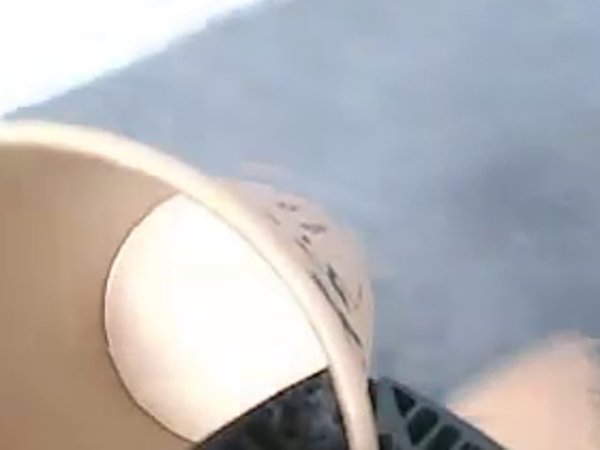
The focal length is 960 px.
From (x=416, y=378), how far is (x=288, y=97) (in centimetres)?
15.8

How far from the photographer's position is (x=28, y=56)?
19.26 inches

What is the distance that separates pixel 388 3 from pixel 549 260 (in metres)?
0.165

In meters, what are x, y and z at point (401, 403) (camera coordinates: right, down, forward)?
(0.014, 0.025, 0.131)

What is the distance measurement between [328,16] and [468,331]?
7.33 inches

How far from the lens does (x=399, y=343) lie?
401 mm

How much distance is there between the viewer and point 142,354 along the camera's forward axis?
8.27 inches

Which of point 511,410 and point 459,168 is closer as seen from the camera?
point 511,410

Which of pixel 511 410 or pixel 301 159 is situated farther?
pixel 301 159

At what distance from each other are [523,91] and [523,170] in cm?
4.3

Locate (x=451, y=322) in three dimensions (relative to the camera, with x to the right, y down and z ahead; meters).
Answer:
(0.063, 0.041, 0.400)

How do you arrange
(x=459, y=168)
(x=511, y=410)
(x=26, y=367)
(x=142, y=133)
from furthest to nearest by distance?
(x=142, y=133) > (x=459, y=168) > (x=511, y=410) > (x=26, y=367)

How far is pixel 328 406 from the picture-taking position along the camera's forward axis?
12.6cm

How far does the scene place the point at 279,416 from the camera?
123 millimetres

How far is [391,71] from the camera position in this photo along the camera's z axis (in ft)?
1.533

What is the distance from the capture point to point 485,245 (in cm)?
41.2

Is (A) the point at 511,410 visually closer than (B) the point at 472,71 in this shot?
Yes

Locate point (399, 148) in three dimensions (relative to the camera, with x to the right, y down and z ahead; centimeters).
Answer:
(4.6, -3.5, 44.6)

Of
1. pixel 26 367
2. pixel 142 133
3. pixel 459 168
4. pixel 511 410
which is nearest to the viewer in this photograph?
pixel 26 367

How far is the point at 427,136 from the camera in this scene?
0.446 m

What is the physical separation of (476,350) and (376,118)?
0.414 ft

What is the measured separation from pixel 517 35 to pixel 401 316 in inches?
6.06

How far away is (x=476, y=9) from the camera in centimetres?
47.3
